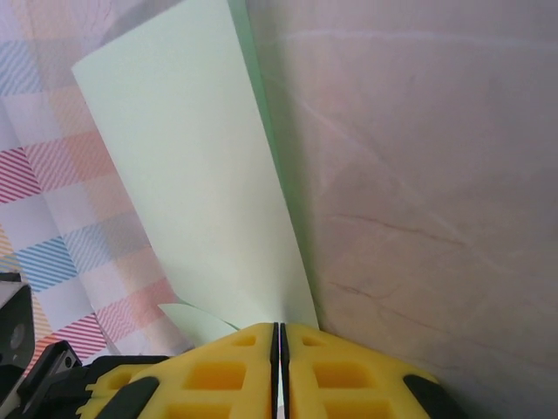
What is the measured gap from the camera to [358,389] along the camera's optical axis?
58 millimetres

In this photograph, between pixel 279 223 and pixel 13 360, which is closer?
pixel 279 223

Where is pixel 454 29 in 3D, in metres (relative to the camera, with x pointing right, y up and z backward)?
(0.022, 0.022, -0.041)

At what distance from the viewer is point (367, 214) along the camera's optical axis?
62mm

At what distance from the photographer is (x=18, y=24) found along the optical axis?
9.22 inches

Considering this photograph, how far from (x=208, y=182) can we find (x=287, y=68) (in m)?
0.042

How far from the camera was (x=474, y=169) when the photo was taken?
1.77 inches

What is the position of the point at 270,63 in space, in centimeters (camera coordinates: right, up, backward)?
(-0.1, 2.9, -6.6)

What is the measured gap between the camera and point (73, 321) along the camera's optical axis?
0.679 meters

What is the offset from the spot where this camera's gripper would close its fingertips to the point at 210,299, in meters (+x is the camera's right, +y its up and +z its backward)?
(-0.026, 0.001, -0.038)

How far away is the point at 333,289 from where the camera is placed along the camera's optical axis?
0.251 feet

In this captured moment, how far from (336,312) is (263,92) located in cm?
5.1

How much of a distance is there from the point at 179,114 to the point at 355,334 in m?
0.070

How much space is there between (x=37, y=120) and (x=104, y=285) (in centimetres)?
18.9

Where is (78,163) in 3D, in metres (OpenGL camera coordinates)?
(-0.146, 0.035, -0.251)

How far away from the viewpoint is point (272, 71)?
66mm

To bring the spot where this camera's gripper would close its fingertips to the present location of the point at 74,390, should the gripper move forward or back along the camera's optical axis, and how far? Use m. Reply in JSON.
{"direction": "forward", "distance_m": 0.065}

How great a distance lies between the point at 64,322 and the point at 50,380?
60.8cm

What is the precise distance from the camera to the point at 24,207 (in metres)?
0.614

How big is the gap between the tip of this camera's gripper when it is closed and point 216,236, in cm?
3.5

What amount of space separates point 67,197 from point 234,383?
14.50 inches

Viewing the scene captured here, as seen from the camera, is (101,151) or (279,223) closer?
(279,223)

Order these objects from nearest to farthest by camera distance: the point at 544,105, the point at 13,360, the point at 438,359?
the point at 544,105
the point at 438,359
the point at 13,360

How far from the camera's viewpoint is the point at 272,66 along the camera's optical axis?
66 mm

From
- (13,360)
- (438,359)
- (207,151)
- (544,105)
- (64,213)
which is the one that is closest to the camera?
(544,105)

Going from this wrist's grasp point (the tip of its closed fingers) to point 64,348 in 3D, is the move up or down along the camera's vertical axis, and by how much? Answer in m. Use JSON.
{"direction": "down", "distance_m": 0.046}

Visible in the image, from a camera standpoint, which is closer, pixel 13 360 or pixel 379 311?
pixel 379 311
